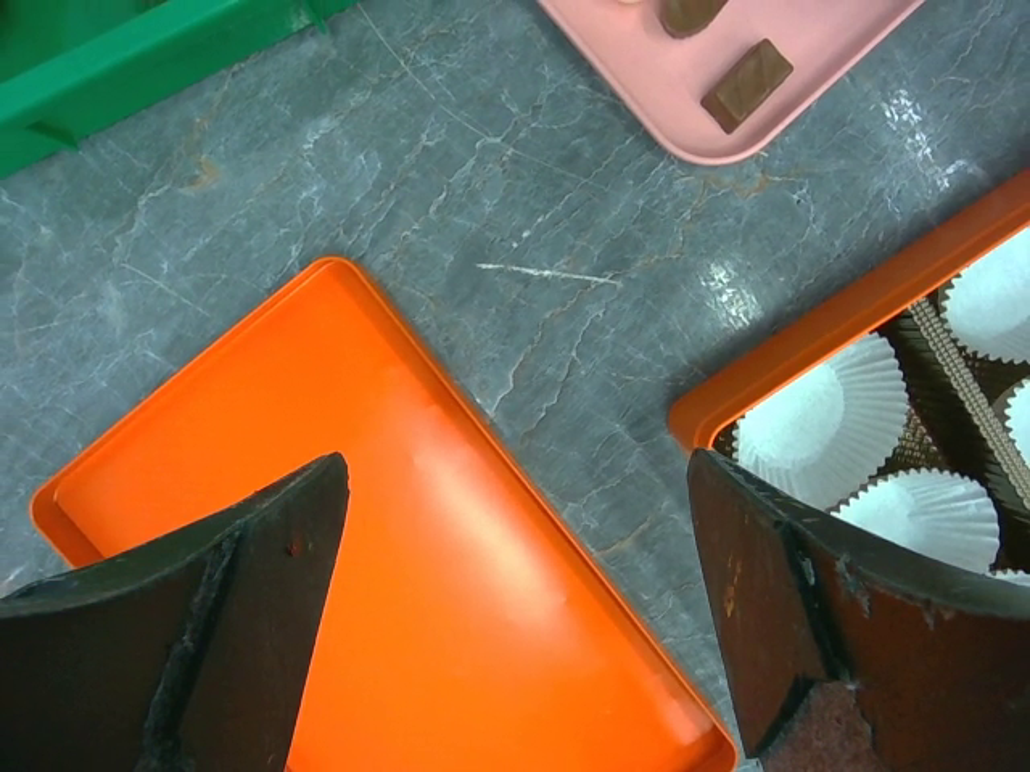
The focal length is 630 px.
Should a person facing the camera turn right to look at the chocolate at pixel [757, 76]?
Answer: no
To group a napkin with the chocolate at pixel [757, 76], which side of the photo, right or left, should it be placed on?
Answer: right
